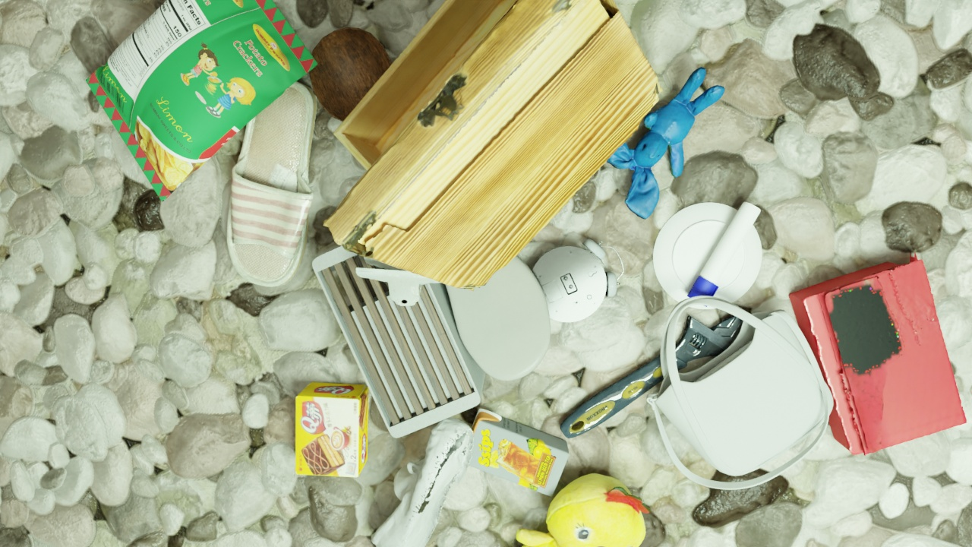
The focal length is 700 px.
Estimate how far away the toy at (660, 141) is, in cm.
83.2
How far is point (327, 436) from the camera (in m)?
0.868
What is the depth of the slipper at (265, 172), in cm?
86.9
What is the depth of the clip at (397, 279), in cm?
77.1
